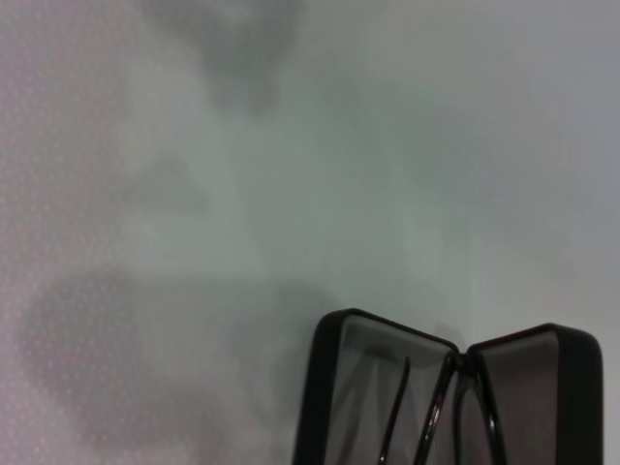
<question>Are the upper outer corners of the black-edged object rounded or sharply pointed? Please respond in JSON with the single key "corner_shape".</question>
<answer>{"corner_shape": "rounded"}</answer>
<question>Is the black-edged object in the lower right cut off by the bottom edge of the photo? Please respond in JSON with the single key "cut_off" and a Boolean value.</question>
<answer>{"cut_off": true}</answer>
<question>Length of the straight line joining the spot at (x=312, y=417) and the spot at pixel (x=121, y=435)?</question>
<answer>5.8 cm</answer>
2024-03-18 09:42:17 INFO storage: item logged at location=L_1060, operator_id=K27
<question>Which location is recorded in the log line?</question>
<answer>The location recorded in the log line is L_1060.</answer>
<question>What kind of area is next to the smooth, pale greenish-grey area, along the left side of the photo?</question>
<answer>A pinkish-grey area with light speckles is next to the smooth, pale area.</answer>
